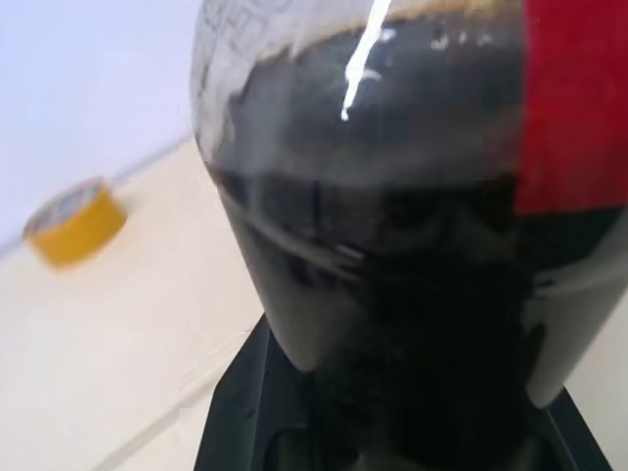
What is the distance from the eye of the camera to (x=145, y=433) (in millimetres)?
250

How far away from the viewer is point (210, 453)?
61 mm

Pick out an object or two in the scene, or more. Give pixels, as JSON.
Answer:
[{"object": "drink", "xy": [426, 310]}]

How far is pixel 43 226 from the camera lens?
1.522 ft

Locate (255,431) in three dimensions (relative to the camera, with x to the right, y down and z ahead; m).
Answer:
(-0.008, 0.026, 0.061)

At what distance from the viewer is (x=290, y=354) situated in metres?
0.064

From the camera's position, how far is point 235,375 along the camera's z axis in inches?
2.83

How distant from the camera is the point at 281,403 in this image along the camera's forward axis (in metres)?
0.064

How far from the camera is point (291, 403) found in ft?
0.211

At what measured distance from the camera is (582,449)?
0.063 meters

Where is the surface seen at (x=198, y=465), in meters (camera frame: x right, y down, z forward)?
(-0.015, 0.030, 0.060)
